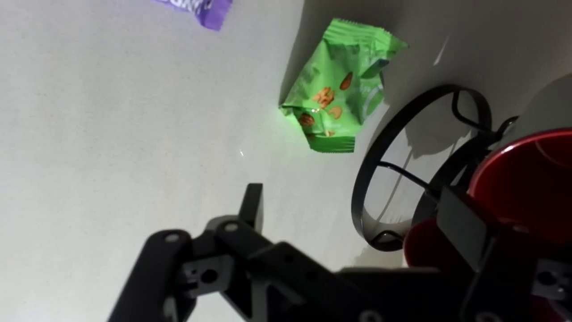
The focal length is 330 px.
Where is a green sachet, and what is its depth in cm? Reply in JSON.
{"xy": [334, 96], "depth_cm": 19.8}
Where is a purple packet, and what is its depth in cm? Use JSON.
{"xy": [209, 18], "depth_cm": 16.9}
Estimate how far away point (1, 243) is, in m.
0.173
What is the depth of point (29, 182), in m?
0.166
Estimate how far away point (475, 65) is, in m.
0.317
